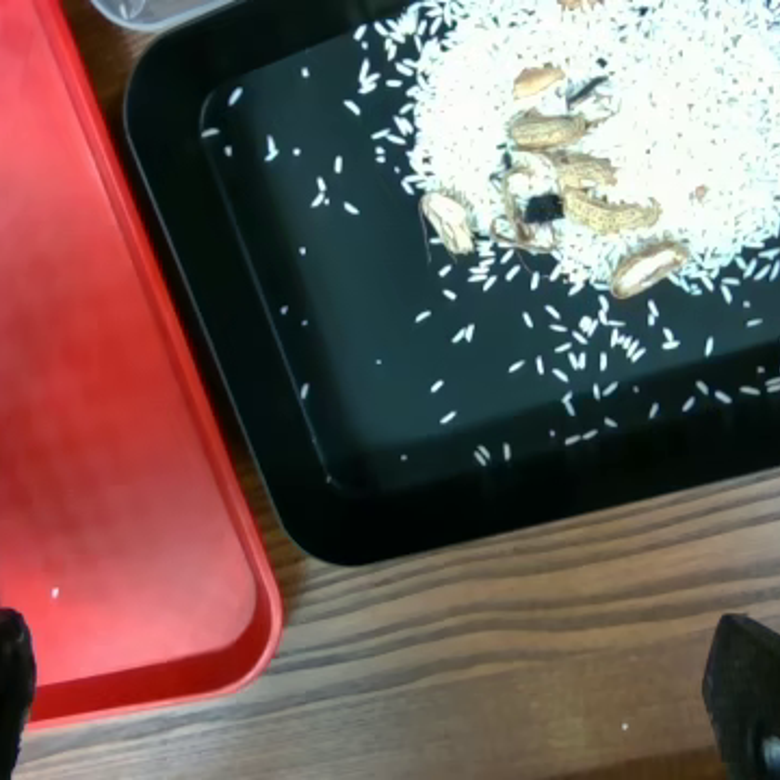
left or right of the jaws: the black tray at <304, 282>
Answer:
For the black tray at <304, 282>, it's left.
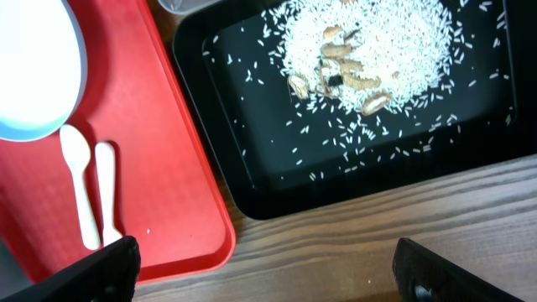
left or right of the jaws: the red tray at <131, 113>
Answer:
For the red tray at <131, 113>, it's left.
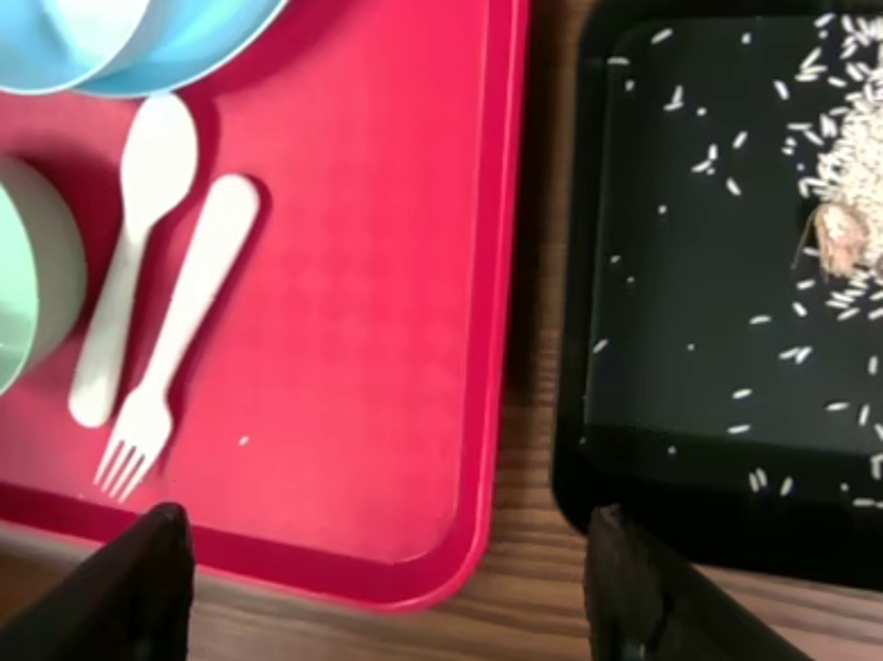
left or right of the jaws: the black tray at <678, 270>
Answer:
For the black tray at <678, 270>, it's right.
